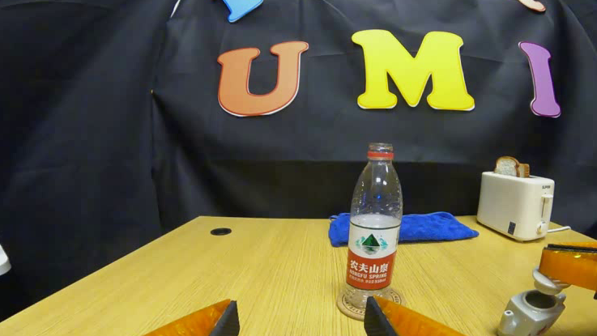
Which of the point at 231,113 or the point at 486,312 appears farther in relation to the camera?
the point at 231,113

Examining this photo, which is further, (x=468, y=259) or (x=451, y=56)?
(x=451, y=56)

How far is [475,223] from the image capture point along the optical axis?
53.1 cm

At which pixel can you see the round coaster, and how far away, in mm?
(350, 307), 255 mm

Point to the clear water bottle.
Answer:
(375, 224)

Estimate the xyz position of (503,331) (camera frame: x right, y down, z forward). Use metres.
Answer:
(0.196, 0.168, 0.137)

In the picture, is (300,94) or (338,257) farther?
(300,94)

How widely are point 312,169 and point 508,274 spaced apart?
1.699 ft

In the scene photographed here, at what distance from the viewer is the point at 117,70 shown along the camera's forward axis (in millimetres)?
617

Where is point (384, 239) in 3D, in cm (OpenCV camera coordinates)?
(8.9, 8.2, 24.6)

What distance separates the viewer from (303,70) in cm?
67.3

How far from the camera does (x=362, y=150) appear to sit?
62.9cm

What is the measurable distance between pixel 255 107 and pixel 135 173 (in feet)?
1.42

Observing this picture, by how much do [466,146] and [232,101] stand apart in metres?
0.67

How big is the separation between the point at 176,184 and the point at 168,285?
0.52 m

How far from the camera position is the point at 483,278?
278 millimetres

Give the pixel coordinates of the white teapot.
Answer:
(530, 310)

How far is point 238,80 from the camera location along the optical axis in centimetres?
72.2

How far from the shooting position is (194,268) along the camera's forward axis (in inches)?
14.85

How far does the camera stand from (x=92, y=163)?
1.847ft
